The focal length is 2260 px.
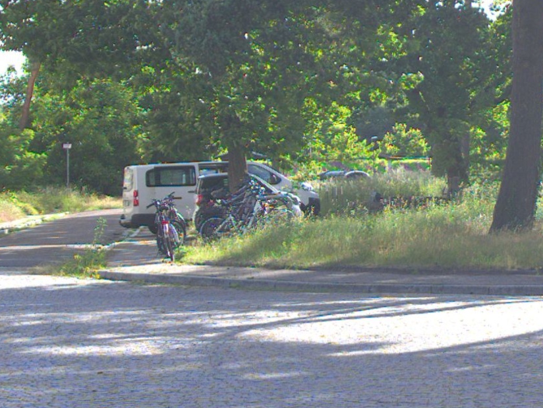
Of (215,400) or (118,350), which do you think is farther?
(118,350)

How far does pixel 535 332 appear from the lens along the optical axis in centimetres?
1978

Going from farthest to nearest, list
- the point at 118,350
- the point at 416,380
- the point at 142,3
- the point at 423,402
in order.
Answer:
the point at 142,3 > the point at 118,350 > the point at 416,380 > the point at 423,402

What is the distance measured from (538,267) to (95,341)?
11200 mm

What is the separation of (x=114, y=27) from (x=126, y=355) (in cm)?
3114

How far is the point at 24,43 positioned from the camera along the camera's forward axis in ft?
165

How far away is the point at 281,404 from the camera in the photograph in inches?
569

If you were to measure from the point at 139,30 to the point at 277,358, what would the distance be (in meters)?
31.1

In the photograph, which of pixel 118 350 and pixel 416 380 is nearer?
pixel 416 380

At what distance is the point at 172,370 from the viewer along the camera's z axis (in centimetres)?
1698

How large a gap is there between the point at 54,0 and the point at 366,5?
56.8 feet

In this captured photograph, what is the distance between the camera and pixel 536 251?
30580mm

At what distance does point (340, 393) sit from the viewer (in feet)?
49.3

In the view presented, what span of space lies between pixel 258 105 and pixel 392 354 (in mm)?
30968

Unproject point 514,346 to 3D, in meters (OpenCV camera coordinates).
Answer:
(2.02, 1.17, 18.70)

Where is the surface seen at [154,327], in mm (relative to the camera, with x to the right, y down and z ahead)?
(-1106, 1161, 21369)

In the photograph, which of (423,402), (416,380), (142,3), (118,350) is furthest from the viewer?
(142,3)

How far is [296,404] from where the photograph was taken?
47.3ft

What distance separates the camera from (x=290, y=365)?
56.8 feet

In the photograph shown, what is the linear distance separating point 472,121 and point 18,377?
53.2 meters

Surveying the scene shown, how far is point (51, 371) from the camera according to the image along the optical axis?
17337mm

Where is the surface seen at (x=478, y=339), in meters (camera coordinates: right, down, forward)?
(1.76, 1.15, 19.19)

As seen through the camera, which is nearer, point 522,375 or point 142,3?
point 522,375
